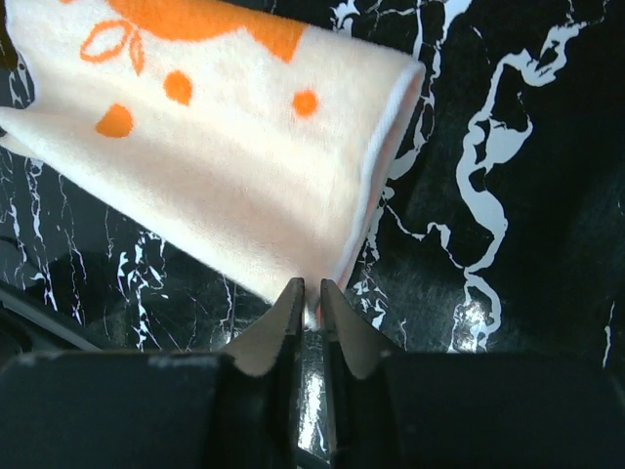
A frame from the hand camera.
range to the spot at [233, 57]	16.9 centimeters
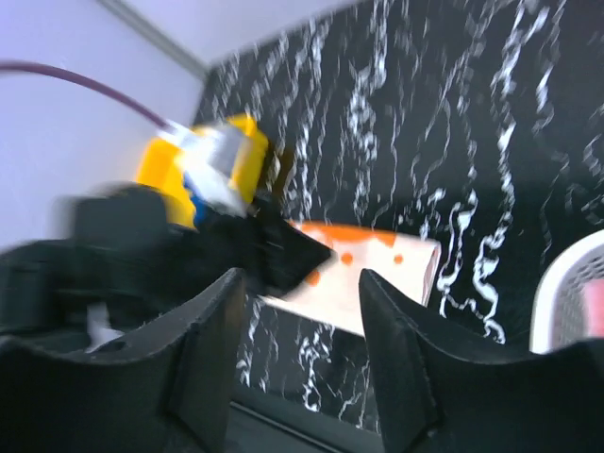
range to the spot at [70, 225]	21.8 centimeters
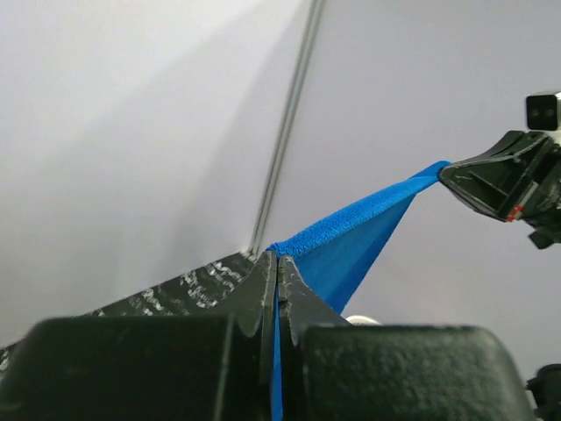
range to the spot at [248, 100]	92.2 centimeters
